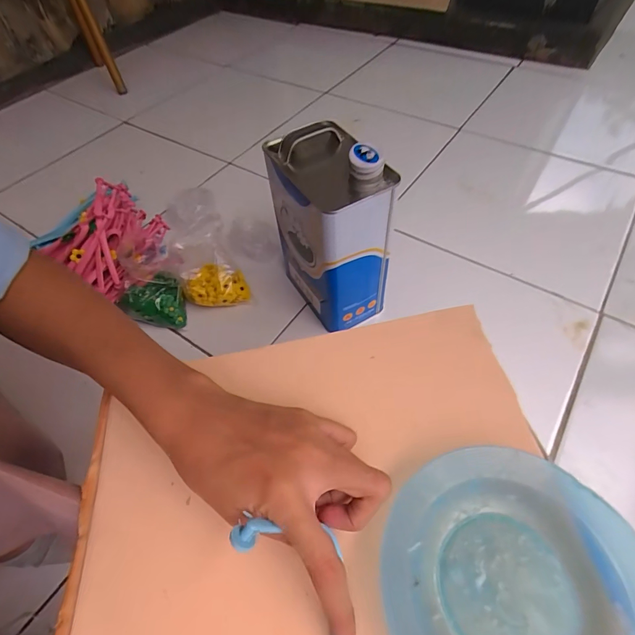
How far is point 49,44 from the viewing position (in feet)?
3.346

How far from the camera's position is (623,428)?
1.625 ft

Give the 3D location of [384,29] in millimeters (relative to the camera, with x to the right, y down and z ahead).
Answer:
(204, -876, 1121)

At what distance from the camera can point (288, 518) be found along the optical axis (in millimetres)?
177

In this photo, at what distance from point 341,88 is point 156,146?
518 millimetres

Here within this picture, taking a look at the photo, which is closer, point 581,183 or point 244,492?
point 244,492

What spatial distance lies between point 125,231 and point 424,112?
94.4 centimetres

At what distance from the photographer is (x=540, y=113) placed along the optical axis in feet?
3.516

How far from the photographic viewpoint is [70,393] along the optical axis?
54.8 centimetres

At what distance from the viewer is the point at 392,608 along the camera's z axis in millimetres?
178

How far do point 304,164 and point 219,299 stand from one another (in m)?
0.249

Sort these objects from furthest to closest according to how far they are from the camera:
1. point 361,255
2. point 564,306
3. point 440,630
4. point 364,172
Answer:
1. point 564,306
2. point 361,255
3. point 364,172
4. point 440,630

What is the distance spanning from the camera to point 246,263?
0.680 meters

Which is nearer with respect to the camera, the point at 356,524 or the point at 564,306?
the point at 356,524

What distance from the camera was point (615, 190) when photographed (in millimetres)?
1613

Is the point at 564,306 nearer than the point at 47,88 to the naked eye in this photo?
Yes

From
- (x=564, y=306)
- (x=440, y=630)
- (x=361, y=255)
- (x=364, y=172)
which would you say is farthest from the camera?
(x=564, y=306)

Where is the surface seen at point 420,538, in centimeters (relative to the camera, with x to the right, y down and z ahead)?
(5.6, 12.0, 19.9)

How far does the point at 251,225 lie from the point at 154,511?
56.0cm

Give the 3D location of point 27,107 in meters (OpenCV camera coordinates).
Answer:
(-0.800, -0.580, 1.016)

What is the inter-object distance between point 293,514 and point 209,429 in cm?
6.4

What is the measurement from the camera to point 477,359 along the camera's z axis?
0.893ft

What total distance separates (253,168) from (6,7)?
79.0 cm
